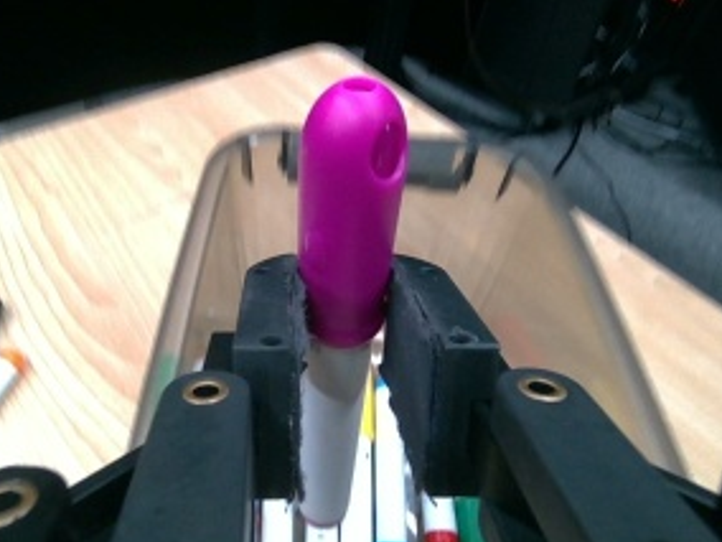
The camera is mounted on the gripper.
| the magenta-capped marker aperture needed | 1.6 centimetres |
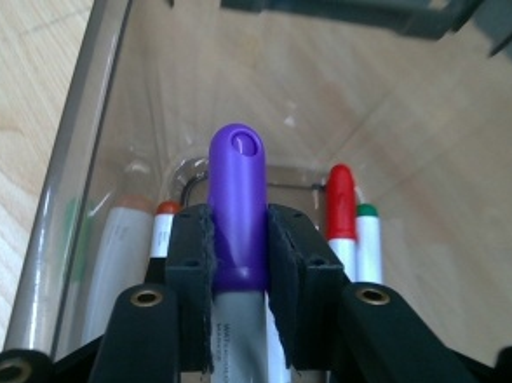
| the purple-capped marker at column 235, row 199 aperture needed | 1.6 centimetres |
